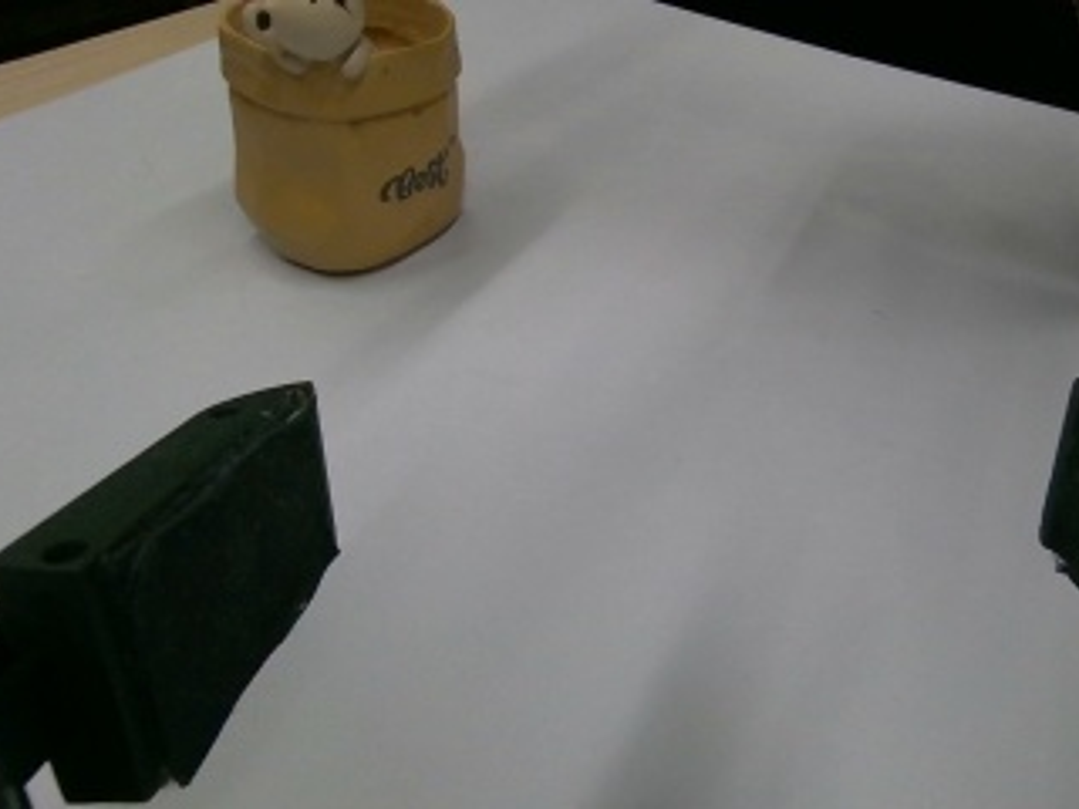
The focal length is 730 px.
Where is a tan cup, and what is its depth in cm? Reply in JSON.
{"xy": [345, 143], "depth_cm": 23.4}
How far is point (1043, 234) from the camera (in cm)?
35.4
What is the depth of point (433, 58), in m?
0.241
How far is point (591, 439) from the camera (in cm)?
22.7
